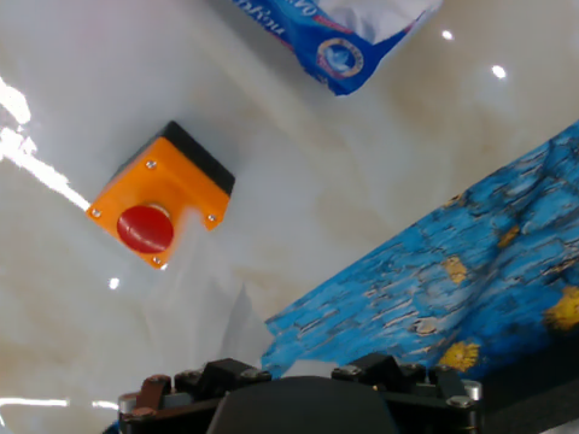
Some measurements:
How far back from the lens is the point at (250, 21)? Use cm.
Looks like 38.7 cm.

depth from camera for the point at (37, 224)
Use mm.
That's 505 mm.

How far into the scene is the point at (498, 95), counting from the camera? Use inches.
Looks like 15.8 in.

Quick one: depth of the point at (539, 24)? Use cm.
Its depth is about 37.3 cm.

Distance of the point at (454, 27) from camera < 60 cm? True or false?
True.

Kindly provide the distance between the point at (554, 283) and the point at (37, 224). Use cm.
Close to 47.5 cm.

